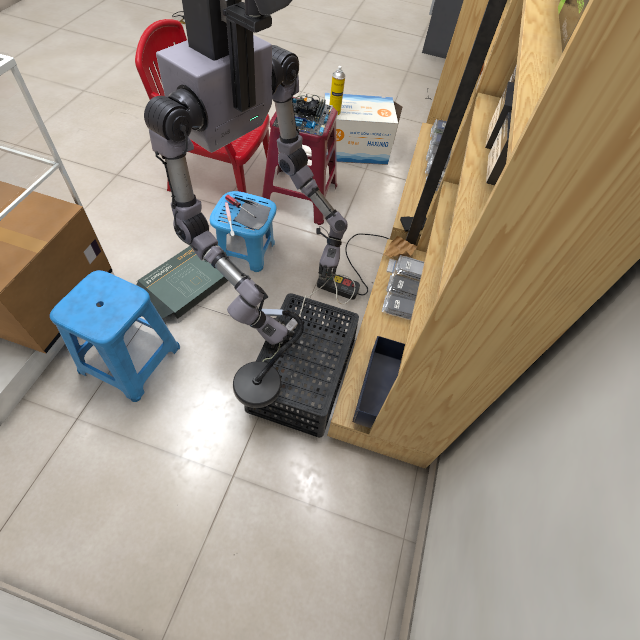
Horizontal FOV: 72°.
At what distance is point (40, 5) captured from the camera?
10.649 feet

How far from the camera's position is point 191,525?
1.40 m

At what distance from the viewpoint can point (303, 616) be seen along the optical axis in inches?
50.90

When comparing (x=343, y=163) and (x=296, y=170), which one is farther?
(x=343, y=163)

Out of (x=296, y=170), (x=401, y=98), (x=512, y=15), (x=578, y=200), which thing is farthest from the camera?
(x=401, y=98)

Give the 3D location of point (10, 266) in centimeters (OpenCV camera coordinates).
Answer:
(-95.3, -16.5, 135.2)

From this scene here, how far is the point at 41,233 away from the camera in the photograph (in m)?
1.44

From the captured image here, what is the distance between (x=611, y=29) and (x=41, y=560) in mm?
1752

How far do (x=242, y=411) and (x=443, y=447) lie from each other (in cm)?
72.3

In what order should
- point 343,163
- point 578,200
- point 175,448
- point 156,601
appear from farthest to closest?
point 343,163 → point 175,448 → point 156,601 → point 578,200

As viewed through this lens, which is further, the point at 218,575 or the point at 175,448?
the point at 175,448

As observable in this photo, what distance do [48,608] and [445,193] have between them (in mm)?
1778

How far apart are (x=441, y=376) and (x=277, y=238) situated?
4.266ft

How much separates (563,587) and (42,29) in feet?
13.47

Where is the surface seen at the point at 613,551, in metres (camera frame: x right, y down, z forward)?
(0.361, 0.285, 0.540)

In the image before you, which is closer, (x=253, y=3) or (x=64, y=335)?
(x=253, y=3)

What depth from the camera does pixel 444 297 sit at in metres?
0.84

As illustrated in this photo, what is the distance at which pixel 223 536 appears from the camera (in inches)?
54.82

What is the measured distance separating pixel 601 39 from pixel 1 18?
13.420 feet

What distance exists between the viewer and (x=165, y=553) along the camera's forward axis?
1353mm

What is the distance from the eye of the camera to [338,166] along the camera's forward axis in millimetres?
2484

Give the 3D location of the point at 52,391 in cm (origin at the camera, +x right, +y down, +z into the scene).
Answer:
(-98.1, 26.2, 161.0)

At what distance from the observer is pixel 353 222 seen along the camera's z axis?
7.351ft
